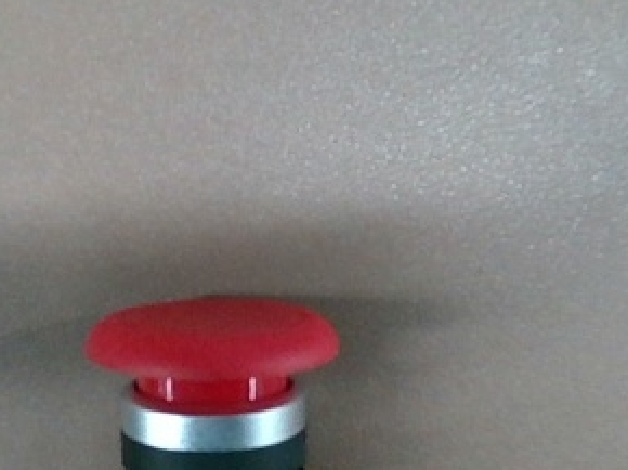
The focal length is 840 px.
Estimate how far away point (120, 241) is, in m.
0.15
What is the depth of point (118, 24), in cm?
14.4
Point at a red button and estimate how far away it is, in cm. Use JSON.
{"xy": [211, 356], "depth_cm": 12.9}
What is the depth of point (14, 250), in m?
0.15
